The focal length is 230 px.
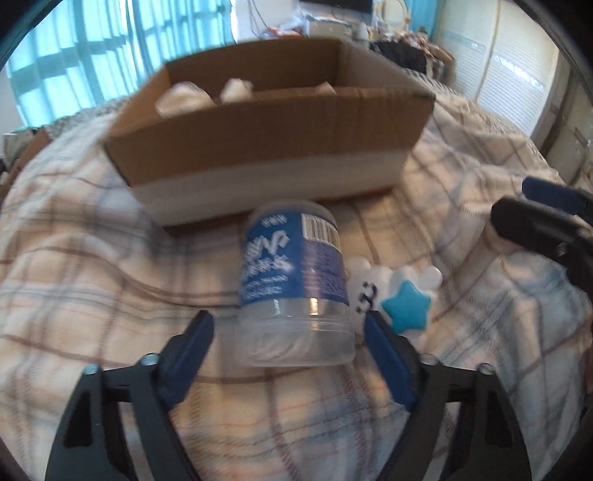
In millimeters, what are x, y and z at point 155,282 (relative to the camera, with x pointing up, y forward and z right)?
(-21, 141, -93)

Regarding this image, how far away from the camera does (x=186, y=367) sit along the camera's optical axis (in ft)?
0.234

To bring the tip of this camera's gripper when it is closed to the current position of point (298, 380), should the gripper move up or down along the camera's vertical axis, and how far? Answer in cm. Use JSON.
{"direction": "down", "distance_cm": 3.8}

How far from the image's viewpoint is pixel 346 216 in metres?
0.185

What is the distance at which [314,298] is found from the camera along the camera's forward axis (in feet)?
0.333

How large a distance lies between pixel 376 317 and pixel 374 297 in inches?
0.86

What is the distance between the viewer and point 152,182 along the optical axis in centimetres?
12.0

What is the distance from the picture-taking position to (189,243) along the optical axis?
6.79 inches

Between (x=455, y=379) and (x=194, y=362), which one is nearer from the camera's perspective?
(x=455, y=379)

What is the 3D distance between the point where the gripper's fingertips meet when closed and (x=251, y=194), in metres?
0.082

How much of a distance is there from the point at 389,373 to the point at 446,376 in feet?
0.078

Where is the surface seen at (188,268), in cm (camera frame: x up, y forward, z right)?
(-1.1, 16.0, -7.4)

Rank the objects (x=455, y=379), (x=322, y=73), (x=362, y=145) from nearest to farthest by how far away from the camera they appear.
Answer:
(x=455, y=379) → (x=362, y=145) → (x=322, y=73)

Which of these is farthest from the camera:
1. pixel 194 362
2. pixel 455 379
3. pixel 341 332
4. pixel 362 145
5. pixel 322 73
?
pixel 322 73

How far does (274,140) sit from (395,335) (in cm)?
11.5

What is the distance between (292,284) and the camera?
0.102 metres

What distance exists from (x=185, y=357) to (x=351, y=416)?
8.9cm

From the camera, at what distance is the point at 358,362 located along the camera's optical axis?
0.402ft

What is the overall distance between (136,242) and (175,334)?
8.1 centimetres

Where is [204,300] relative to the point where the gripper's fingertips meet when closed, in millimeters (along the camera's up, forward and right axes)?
(3, 14, -56)

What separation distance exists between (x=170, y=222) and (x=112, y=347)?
10.2cm

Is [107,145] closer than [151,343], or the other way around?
[107,145]

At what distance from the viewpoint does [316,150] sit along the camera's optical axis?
0.421 ft

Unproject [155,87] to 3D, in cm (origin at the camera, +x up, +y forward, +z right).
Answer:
(16.1, 14.9, -12.9)

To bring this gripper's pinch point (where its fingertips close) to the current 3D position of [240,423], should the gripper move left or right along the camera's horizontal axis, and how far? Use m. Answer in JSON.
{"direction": "left", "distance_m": 0.025}

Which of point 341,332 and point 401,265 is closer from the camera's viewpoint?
point 341,332

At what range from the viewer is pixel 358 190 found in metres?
0.175
